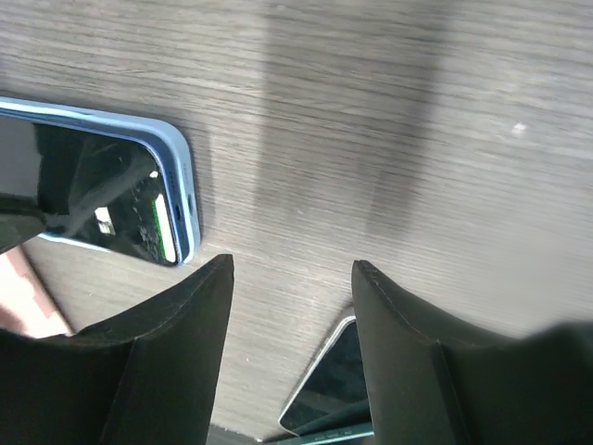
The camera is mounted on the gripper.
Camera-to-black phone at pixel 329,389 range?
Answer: approximately 8.8 in
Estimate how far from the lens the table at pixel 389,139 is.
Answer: approximately 5.5 in
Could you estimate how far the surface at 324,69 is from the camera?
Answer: approximately 5.1 in
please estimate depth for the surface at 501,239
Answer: approximately 5.9 in
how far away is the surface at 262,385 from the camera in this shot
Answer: approximately 10.0 in
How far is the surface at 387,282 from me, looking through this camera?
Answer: approximately 4.4 in
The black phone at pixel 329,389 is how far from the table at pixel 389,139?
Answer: approximately 6.3 in
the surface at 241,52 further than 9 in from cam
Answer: no
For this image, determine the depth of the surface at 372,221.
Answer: approximately 6.3 in
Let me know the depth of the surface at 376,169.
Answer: approximately 5.8 in
